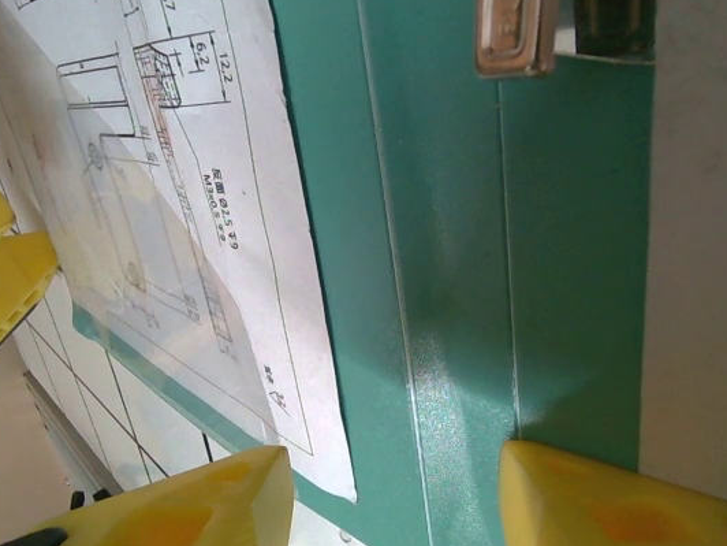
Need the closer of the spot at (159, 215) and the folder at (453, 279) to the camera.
It's the folder at (453, 279).
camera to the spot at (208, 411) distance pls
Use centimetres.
I'd estimate 18.1 centimetres.
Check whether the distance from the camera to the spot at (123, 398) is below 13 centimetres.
No
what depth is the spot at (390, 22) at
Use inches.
Close to 2.8 inches.
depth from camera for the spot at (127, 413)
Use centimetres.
Approximately 29.6 centimetres.
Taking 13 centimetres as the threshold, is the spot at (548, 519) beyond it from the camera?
No
